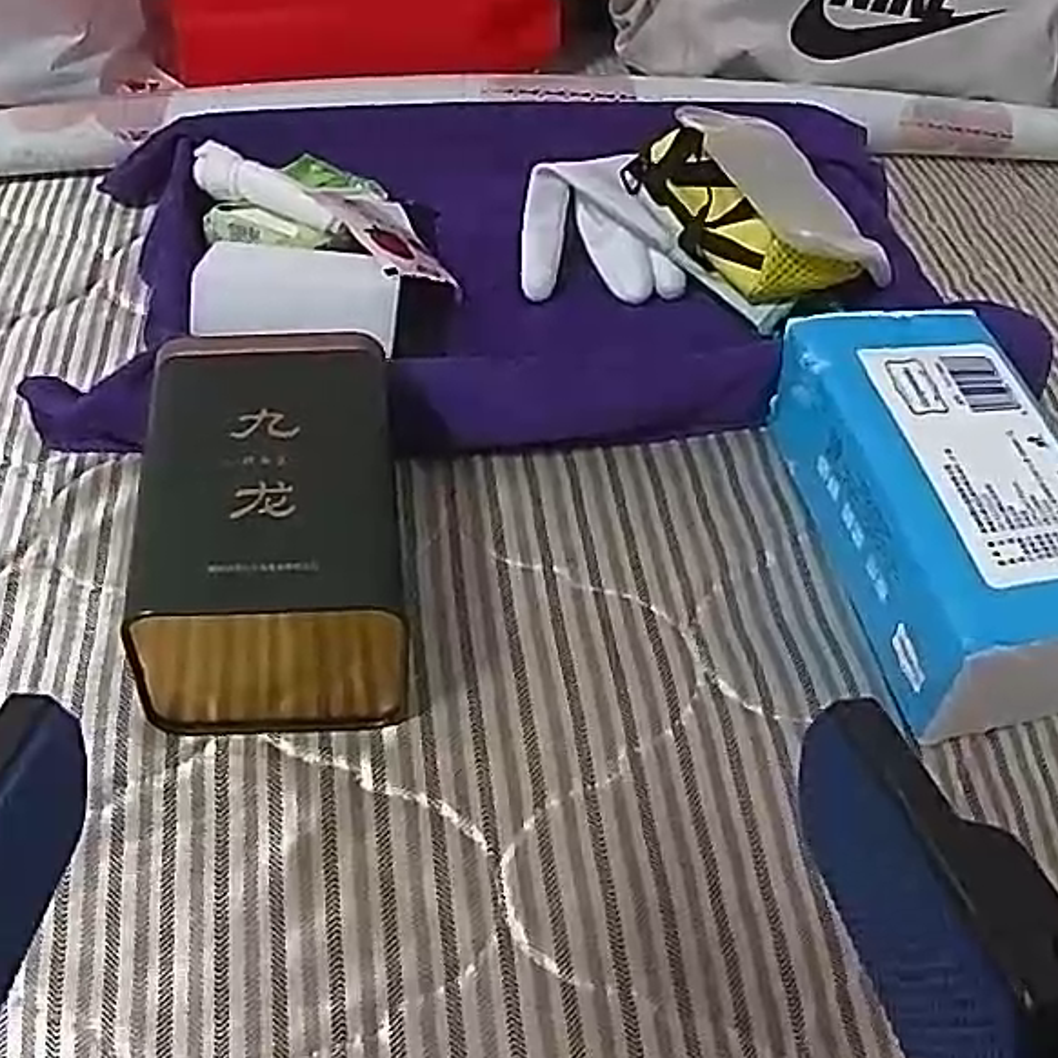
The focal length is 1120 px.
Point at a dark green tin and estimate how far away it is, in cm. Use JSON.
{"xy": [269, 526], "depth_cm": 31.6}
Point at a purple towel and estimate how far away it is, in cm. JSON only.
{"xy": [569, 373], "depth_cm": 41.1}
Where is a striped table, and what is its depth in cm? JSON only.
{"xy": [279, 953], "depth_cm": 28.4}
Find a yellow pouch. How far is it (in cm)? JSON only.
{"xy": [735, 220], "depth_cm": 45.9}
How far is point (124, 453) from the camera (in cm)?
42.2
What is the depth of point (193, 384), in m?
0.360
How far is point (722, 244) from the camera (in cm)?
45.8
